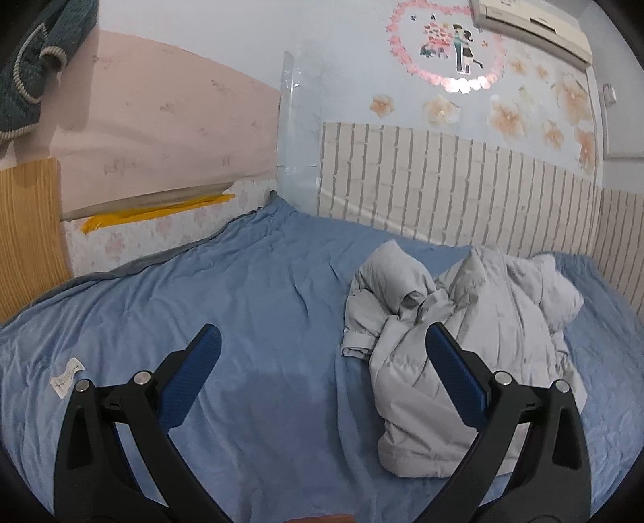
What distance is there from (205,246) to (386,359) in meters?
0.811

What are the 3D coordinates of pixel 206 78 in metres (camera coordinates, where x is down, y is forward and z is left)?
(-0.735, 0.729, 0.473)

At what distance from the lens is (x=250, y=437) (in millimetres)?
279

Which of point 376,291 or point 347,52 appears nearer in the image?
point 376,291

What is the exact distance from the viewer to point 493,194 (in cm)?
110.9

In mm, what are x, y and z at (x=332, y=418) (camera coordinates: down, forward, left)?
(245, 327, -14)

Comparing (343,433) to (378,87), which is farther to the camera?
(378,87)

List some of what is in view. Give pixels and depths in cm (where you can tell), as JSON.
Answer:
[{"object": "light grey puffer jacket", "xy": [462, 334], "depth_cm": 34.2}, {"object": "dark green knitted garment", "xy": [36, 60]}, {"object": "wooden panel", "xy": [28, 233]}, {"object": "blue bedsheet", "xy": [241, 322], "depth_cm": 53.8}, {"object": "white label", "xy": [67, 376]}]

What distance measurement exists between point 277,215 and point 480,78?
145.8 centimetres

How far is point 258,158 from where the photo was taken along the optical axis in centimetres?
123.4

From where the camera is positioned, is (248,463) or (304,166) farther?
(304,166)

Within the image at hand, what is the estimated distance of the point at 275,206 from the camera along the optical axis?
4.539 feet

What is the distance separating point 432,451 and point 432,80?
156.1cm

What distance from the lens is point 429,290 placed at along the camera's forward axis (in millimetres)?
470

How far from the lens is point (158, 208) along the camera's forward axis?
30.73 inches

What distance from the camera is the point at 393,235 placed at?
1.224 m

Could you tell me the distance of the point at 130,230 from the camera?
670mm

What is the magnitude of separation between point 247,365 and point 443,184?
1.266m
